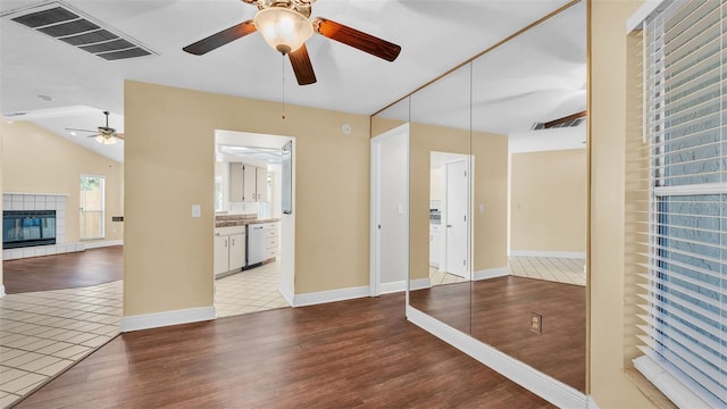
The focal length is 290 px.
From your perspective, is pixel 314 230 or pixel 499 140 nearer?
pixel 499 140

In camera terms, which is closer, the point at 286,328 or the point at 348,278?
the point at 286,328

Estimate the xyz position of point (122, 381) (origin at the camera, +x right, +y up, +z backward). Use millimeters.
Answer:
(-1795, -1313, -2180)

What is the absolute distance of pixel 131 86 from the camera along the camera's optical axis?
10.1 ft

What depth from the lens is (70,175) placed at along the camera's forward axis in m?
7.81

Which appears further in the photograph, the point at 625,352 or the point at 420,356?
the point at 420,356

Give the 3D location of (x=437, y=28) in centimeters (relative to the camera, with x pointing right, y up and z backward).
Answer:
(54, 128, -215)

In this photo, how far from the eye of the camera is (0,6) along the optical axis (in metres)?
1.92

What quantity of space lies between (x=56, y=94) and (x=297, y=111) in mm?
2771

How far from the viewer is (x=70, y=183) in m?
7.83

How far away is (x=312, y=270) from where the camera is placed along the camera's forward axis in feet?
12.8

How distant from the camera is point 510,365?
221 centimetres

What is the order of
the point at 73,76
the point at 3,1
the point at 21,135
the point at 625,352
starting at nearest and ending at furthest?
the point at 625,352
the point at 3,1
the point at 73,76
the point at 21,135

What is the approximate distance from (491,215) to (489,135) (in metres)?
0.66

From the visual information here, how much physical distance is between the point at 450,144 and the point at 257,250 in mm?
4613

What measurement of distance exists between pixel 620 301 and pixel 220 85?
375cm

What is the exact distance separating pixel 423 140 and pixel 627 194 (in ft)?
6.77

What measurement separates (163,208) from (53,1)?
190 centimetres

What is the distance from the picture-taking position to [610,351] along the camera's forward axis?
1506 mm

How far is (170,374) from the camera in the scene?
227cm

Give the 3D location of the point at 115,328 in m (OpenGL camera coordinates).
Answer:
(-2.63, -1.32, -3.11)

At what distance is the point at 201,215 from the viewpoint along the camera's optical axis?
3365 millimetres

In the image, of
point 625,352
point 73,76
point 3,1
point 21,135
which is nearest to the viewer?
point 625,352
